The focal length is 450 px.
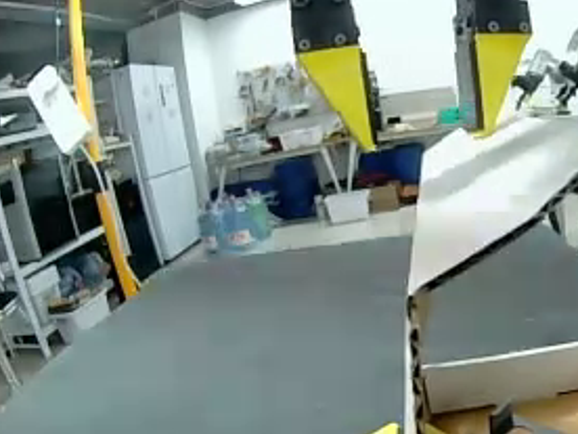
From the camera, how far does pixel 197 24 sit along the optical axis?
4941 millimetres

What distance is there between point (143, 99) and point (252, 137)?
1293 mm

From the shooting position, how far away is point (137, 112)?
393.7cm

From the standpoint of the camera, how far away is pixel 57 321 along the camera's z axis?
269.2 centimetres

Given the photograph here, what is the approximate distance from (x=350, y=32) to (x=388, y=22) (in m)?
4.945

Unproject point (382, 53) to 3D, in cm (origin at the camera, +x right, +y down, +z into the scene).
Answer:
(93.3, -181.6, 458.3)

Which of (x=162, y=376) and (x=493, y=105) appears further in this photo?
(x=162, y=376)

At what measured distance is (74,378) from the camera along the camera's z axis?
0.454m

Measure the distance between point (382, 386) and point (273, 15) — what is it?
5192 millimetres

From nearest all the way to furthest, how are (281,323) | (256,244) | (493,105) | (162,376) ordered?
(493,105) → (162,376) → (281,323) → (256,244)

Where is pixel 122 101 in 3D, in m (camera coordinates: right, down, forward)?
(-1.627, -1.094, 3.927)

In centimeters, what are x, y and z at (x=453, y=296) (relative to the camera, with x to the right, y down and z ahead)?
(16.8, 8.2, 42.8)

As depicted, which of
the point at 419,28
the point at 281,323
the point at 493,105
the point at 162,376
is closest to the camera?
the point at 493,105

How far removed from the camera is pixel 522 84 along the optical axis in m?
1.827

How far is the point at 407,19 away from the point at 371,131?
194.79 inches

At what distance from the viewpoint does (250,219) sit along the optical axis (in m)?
3.958

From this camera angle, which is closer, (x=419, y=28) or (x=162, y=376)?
(x=162, y=376)

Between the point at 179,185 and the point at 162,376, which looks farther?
the point at 179,185

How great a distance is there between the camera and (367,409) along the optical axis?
0.945ft

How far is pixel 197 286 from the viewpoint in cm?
67.3

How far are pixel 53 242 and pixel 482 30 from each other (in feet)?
11.005

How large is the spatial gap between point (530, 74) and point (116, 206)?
3234mm

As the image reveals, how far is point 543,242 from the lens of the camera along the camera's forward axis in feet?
1.685
